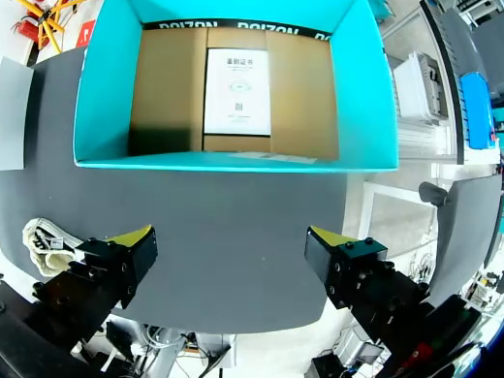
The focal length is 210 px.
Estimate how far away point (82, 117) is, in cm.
20.3
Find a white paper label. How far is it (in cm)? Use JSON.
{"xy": [236, 75], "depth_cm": 34.8}
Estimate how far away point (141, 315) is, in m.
0.35
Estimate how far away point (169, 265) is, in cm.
35.1
